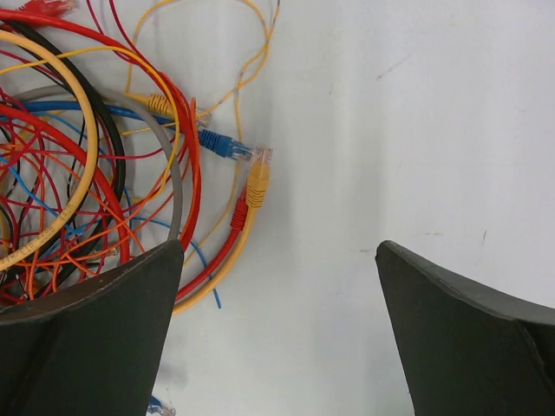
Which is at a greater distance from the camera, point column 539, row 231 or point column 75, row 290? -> Point column 539, row 231.
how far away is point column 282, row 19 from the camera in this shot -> 247 millimetres.
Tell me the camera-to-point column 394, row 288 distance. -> 129 millimetres.
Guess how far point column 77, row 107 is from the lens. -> 226 millimetres.
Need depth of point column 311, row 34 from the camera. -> 250 millimetres.
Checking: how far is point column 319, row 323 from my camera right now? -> 269 millimetres.
